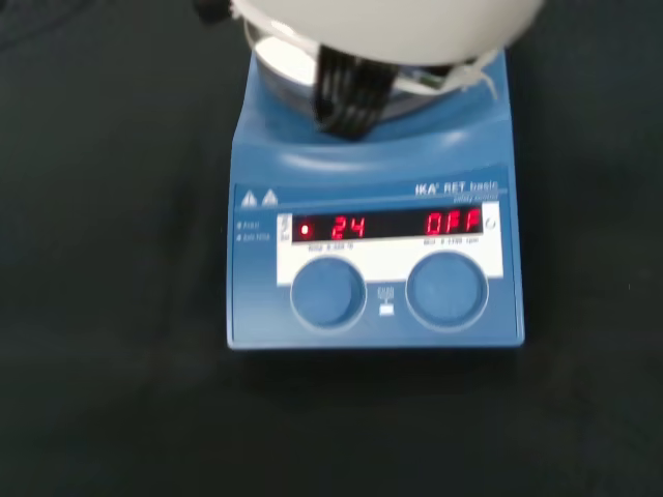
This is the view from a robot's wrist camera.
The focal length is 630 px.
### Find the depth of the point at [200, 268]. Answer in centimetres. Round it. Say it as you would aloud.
forty-one centimetres

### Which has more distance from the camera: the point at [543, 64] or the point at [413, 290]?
the point at [543, 64]

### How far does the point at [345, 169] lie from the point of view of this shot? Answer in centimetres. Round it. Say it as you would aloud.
thirty-five centimetres

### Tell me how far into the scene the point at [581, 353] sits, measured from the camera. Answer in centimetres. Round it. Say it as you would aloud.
thirty-four centimetres

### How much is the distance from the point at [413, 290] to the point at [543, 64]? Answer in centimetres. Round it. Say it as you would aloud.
twenty-one centimetres

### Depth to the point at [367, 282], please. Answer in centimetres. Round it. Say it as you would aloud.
thirty-four centimetres

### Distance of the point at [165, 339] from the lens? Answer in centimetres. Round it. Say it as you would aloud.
thirty-nine centimetres

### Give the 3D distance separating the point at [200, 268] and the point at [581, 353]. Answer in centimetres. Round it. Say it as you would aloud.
twenty-three centimetres

